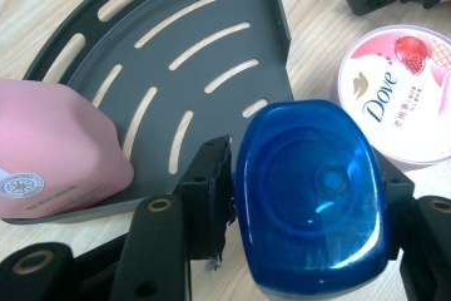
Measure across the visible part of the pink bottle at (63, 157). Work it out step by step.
Actual size ≈ 8.0 cm
Endpoints: (63, 85), (63, 211)
Apparent size = 211 - 85 = 126 px
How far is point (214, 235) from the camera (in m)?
0.079
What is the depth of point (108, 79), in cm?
24.0
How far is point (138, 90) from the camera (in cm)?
23.8
